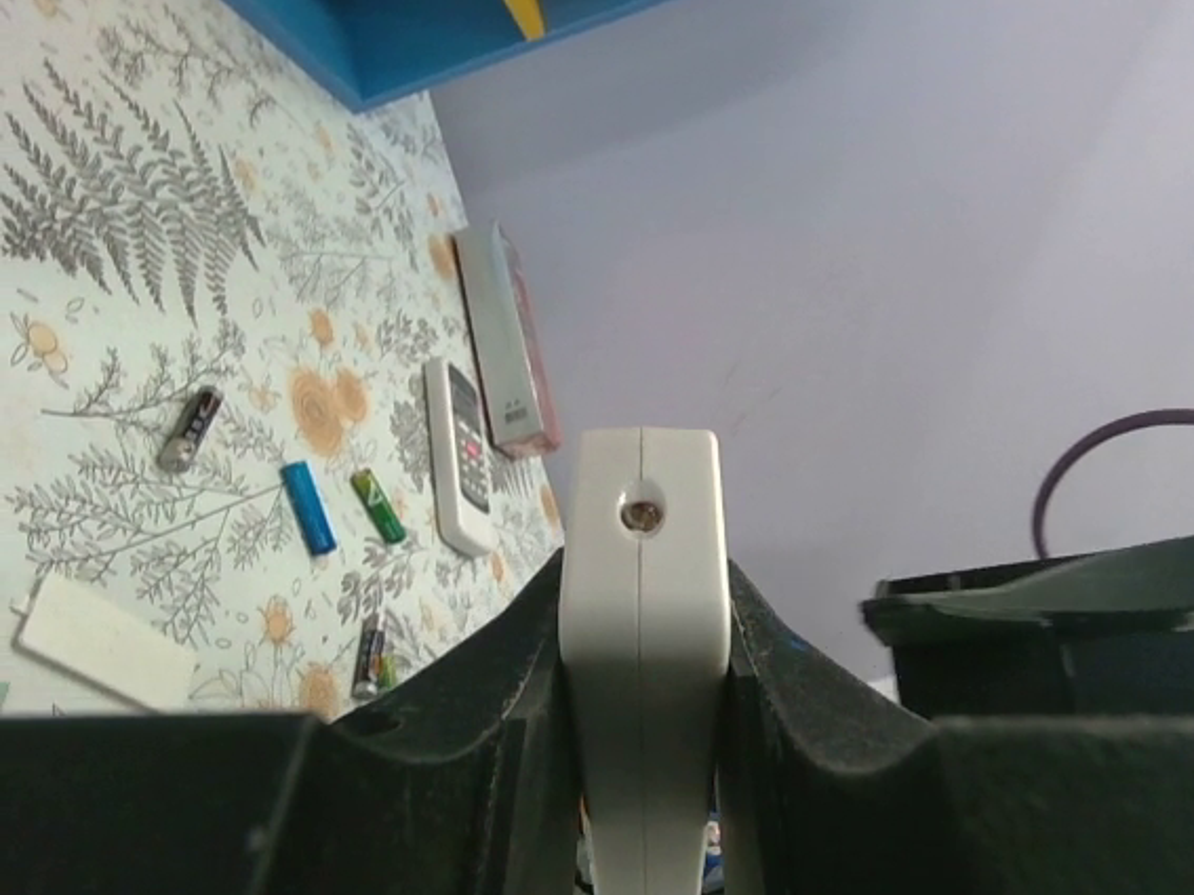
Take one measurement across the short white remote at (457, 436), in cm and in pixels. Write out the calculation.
True size ≈ 13.2 cm
Endpoints: (450, 363), (469, 554)
Size in the image = √((469 − 450)² + (554 − 363)²) = 192 px
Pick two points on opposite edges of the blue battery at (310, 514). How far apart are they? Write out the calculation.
True size ≈ 4.2 cm
Endpoints: (292, 463), (324, 552)
Size in the image = √((324 − 292)² + (552 − 463)²) = 95 px
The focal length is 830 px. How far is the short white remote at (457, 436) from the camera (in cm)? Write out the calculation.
Depth = focal length × true size ÷ size in the image = 830 × 13.2 ÷ 192 = 57.1 cm
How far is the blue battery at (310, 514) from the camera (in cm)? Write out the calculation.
Depth = focal length × true size ÷ size in the image = 830 × 4.2 ÷ 95 = 36.7 cm
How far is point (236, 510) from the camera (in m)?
0.327
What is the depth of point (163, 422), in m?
0.300
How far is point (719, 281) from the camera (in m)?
0.787
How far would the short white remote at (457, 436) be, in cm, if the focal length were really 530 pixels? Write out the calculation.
Depth = focal length × true size ÷ size in the image = 530 × 13.2 ÷ 192 = 36.4 cm
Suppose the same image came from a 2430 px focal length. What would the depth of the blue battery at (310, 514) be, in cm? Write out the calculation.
Depth = focal length × true size ÷ size in the image = 2430 × 4.2 ÷ 95 = 107.4 cm
